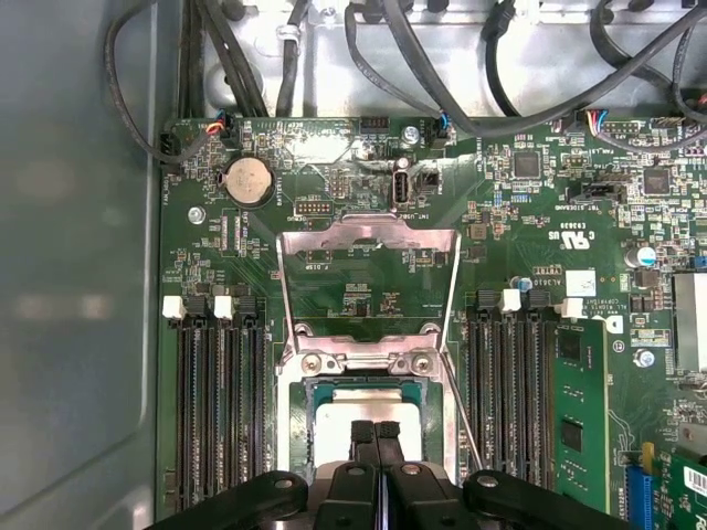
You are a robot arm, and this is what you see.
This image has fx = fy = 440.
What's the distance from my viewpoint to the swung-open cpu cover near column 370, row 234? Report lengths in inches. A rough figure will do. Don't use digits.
Seven inches
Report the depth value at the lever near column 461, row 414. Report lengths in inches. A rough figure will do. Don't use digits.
Seven inches
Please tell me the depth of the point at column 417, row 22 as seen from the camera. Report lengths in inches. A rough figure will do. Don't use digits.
Eight inches
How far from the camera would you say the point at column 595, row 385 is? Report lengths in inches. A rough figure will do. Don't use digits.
Six inches
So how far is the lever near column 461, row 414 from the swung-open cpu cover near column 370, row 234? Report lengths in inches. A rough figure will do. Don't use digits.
Three inches
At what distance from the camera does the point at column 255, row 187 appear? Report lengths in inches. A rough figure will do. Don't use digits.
Seven inches
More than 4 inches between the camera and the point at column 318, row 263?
Yes
